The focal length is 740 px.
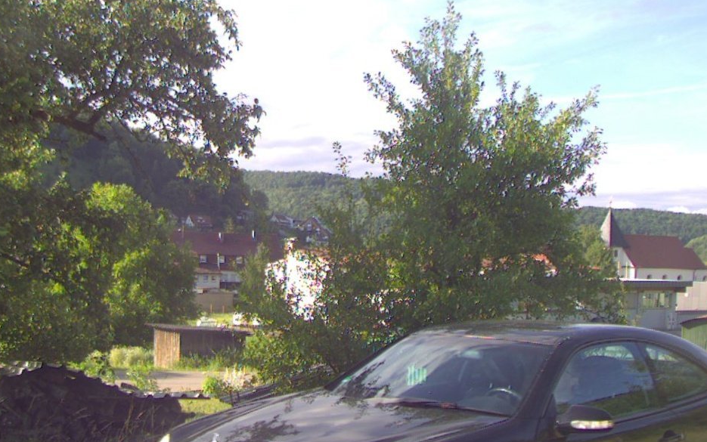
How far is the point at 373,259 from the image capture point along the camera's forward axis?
10.1m

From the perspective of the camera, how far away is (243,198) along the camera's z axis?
1075cm

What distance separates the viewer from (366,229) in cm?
946

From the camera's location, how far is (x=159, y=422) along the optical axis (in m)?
8.08

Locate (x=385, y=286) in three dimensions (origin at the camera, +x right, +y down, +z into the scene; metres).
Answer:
(0.46, 0.96, 11.41)

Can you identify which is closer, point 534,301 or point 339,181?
point 339,181

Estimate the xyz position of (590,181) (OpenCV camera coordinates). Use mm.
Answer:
(2899, -442, 10054)

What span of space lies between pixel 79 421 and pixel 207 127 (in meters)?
3.79

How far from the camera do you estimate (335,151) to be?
32.4 ft

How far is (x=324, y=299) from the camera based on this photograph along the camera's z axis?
29.6 feet

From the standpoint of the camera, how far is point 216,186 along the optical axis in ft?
37.4

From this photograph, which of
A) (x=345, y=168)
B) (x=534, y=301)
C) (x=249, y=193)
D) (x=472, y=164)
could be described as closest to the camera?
(x=472, y=164)

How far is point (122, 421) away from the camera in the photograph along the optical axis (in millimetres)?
7846

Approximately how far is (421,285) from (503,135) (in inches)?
106

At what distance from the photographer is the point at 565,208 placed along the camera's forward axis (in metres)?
11.0

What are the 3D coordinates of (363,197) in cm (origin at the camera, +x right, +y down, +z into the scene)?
(10, -26, 919)

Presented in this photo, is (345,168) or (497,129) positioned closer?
(497,129)

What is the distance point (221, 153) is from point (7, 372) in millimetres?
5264

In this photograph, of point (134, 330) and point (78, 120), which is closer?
point (78, 120)

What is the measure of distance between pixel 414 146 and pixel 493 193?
137cm

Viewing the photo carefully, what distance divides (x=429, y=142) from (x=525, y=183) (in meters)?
1.31

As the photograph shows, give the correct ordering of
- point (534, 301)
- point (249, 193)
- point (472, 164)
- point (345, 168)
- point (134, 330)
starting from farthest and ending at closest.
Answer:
point (134, 330)
point (534, 301)
point (249, 193)
point (345, 168)
point (472, 164)

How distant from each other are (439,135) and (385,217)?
1.53 meters
